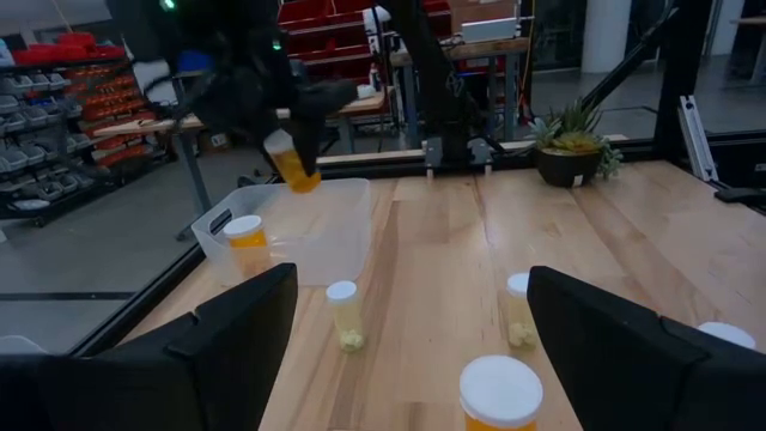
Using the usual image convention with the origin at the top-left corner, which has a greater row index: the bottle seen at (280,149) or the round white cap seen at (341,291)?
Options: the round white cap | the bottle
the round white cap

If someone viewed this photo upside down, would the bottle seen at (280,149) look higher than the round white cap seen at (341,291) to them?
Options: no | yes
no

